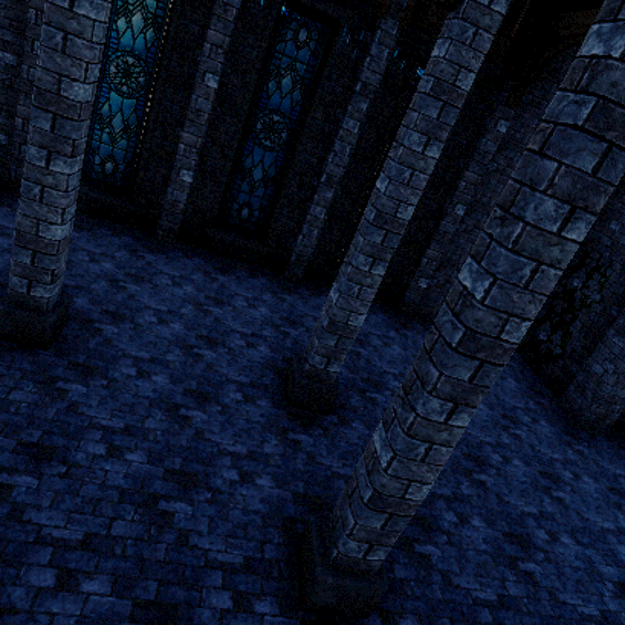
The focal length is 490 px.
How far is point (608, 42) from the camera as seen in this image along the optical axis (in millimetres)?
2818

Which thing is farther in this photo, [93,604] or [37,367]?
[37,367]

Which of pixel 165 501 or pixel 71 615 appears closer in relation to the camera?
pixel 71 615

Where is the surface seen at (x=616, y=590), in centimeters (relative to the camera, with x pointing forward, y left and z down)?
(645, -404, 369)

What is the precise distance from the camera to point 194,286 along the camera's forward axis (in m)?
9.62

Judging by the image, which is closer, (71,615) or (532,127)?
(71,615)

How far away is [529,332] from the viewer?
12.9 meters

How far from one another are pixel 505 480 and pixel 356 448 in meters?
2.58

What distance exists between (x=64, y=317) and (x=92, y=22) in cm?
374

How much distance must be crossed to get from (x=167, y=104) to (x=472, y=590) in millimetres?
9768

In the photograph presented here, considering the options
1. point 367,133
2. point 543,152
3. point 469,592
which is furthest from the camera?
point 367,133

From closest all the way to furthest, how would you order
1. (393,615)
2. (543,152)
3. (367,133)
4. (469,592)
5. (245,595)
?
1. (543,152)
2. (245,595)
3. (393,615)
4. (469,592)
5. (367,133)

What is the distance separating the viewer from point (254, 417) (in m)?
6.82

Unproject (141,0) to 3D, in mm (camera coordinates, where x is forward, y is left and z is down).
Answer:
(9237, 3223, -5894)

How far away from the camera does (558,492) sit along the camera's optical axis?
26.0ft

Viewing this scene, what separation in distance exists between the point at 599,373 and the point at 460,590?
6589mm

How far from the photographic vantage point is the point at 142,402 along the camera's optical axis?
248 inches

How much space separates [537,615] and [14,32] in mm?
12157

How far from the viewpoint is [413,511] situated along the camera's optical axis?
4.25m

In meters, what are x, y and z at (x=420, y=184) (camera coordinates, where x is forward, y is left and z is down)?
(6.04, -1.35, -1.60)

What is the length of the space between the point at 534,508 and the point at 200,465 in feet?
16.5

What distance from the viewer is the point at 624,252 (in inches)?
421

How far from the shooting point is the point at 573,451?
9.36 m
